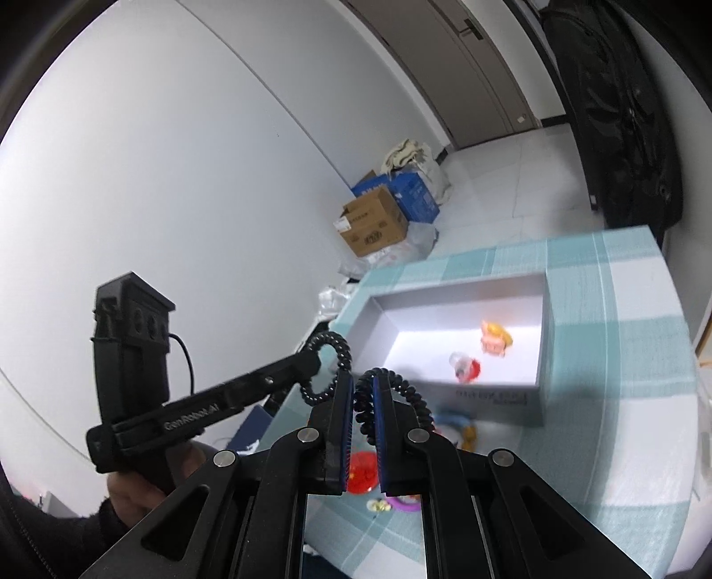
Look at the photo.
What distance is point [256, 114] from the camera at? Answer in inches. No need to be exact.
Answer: 38 inches.
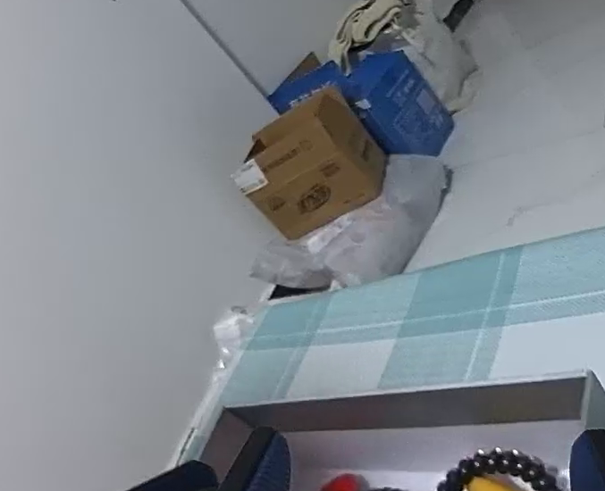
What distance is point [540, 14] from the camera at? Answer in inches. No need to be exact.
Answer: 66 inches.
